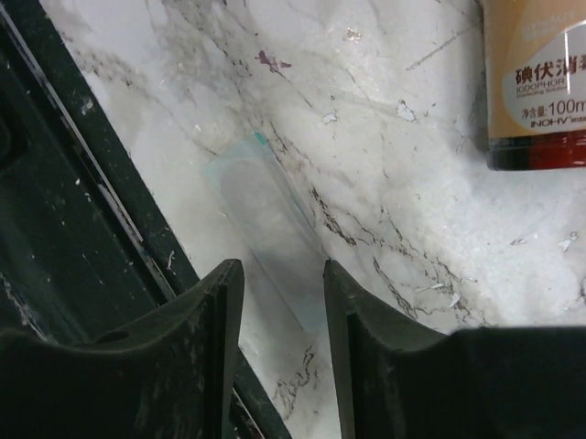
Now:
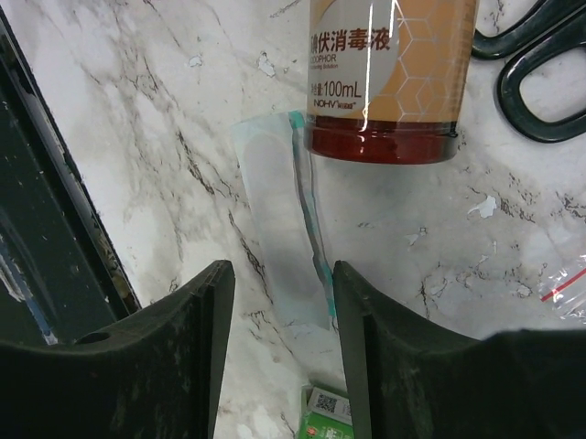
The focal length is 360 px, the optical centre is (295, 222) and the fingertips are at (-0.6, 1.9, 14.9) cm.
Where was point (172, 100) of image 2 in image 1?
[304, 158]
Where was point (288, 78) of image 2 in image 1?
[429, 120]
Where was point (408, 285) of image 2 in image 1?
[567, 291]
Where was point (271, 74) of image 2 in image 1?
[411, 119]
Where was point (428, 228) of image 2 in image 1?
[578, 231]
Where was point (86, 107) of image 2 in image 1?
[199, 183]
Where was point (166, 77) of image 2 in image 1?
[296, 137]
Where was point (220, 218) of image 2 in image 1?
[364, 268]
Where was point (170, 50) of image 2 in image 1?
[301, 112]
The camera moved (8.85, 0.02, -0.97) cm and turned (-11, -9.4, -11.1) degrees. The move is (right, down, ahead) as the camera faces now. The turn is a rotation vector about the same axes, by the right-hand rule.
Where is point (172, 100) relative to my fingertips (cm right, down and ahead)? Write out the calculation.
Same point in image 1: (304, 158)
Lens distortion: small
Without the rotation = (304, 158) rotated by (11, 9.4, 11.1) degrees = (386, 91)
Shift in x = 386 − 172 = 214 px
Pixels from centre = 386 − 295 = 91 px
Depth = (focal length × move right − pixels from centre × move ahead) / shift = (360 × 8.85 − 91 × (-0.97)) / 214 = (3186 − (-88.27)) / 214 = 3274.27 / 214 = 15.3 cm
Right of the camera = (x − centre x) × depth / focal length = (172 − 295) × 15.3 / 360 = -5.2 cm
Down from the camera = (y − centre y) × depth / focal length = (100 − 222) × 15.3 / 360 = -5.2 cm
From the fingertips = (right, down, depth) − fingertips = (-5.2, -5.2, 15.3) − (-0.6, 1.9, 14.9) = (-4.6, -7.1, 0.4) cm
If I closed now, would that point be between the fingertips? no
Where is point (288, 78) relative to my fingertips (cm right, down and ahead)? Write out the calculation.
Same point in image 1: (429, 120)
Lens distortion: small
Without the rotation = (429, 120) rotated by (11, 9.4, 11.1) degrees = (543, 67)
Shift in x = 543 − 288 = 255 px
Pixels from centre = 543 − 295 = 248 px
Depth = (focal length × move right − pixels from centre × move ahead) / shift = (360 × 8.85 − 248 × (-0.97)) / 255 = (3186 − (-240.56)) / 255 = 3426.56 / 255 = 13.4 cm
Right of the camera = (x − centre x) × depth / focal length = (288 − 295) × 13.4 / 360 = -0.3 cm
Down from the camera = (y − centre y) × depth / focal length = (78 − 222) × 13.4 / 360 = -5.4 cm
From the fingertips = (right, down, depth) − fingertips = (-0.3, -5.4, 13.4) − (-0.6, 1.9, 14.9) = (0.3, -7.3, -1.5) cm
If I closed now, would that point be between the fingertips? no
